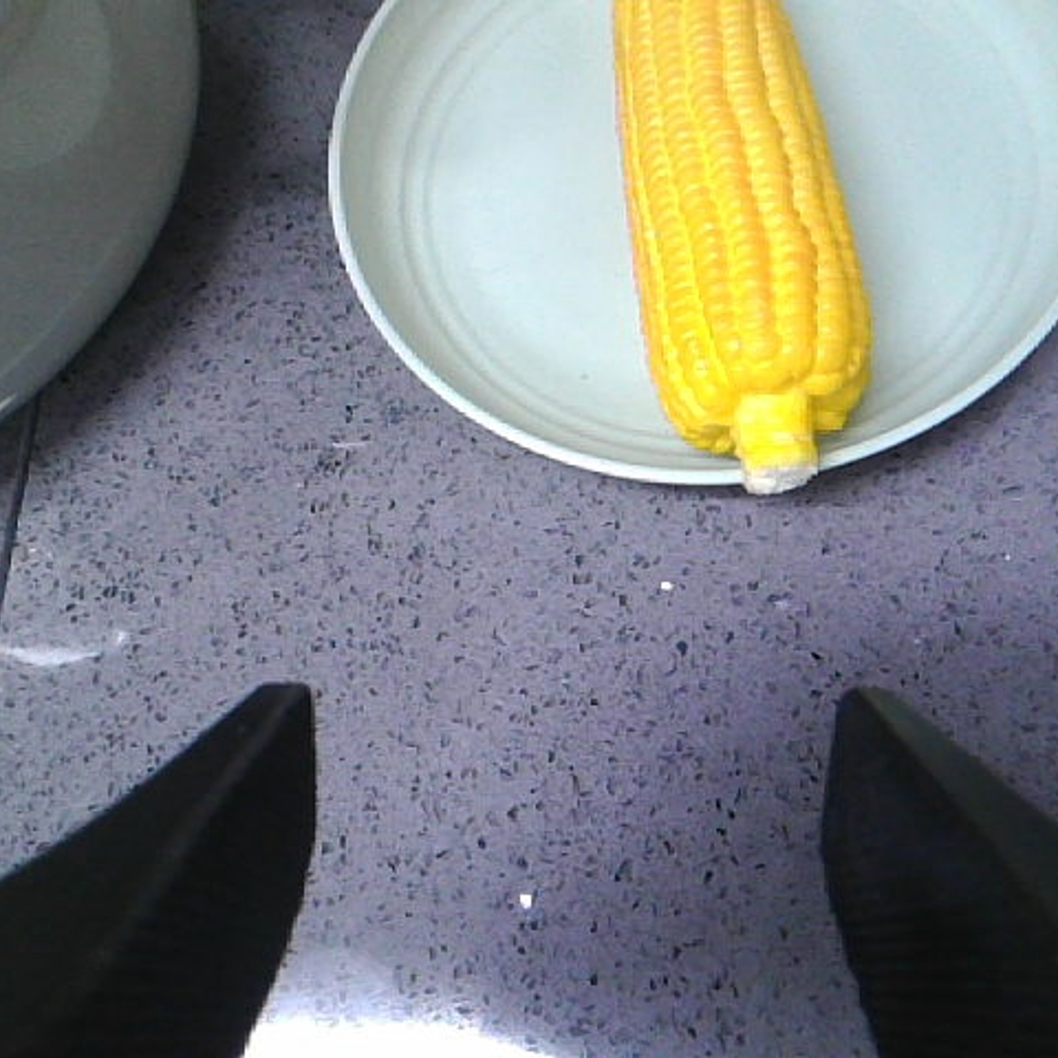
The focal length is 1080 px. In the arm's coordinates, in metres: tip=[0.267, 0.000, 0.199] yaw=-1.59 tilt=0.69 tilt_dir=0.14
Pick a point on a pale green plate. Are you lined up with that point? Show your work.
Pale green plate: pixel (494, 245)
Where the gripper would land if it went straight down: (641, 805)
Error right in the picture ≈ -0.039 m
Error up in the picture ≈ 0.142 m
Picture right, in the arm's axes = (cos(yaw), sin(yaw)) = (cos(-1.59), sin(-1.59)) = (-0.019, -1.000)
Picture up, in the arm's axes = (-sin(yaw), cos(yaw)) = (1.000, -0.019)
Move = error right * picture right + error up * picture up = -0.039 * (-0.019, -1.000) + 0.142 * (1.000, -0.019) = (0.143, 0.036) m
New position = tip + move = (0.267, 0.000) + (0.143, 0.036) = (0.410, 0.036) m
Distance to move = sqrt(0.143^2 + 0.036^2) = 0.147 m
Lined up (within 0.02 m)? 0.147 >= 0.02, so no
